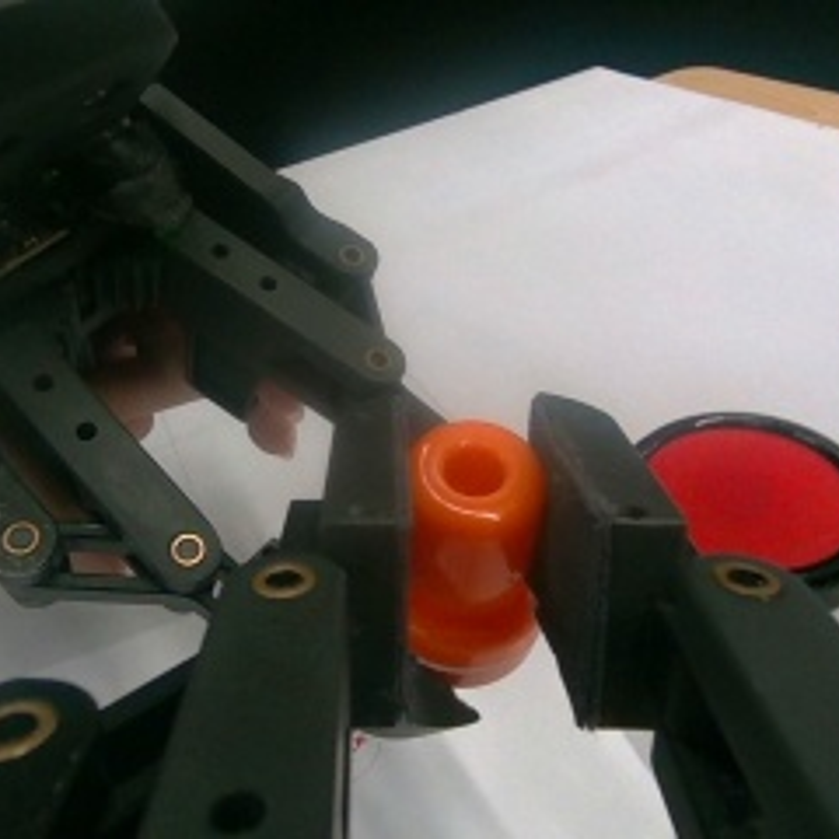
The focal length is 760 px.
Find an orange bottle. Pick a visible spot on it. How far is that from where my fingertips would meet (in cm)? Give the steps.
Where the fingertips would meet: pixel (460, 463), depth ≈ 11.2 cm
Orange bottle: pixel (477, 466), depth ≈ 9.4 cm
Ahead = object depth - fingertip depth = 9.4 - 11.2 = -1.8 cm
Right of the fingertips ≈ 0.1 cm
Down from the fingertips ≈ -0.1 cm
Total distance = sqrt(ahead^2 + right^2 + down^2) = sqrt((-1.8)^2 + 0.1^2 + (-0.1)^2) = 1.8 cm
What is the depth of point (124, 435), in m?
0.116
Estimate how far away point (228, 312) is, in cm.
13.8
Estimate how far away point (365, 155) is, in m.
0.489
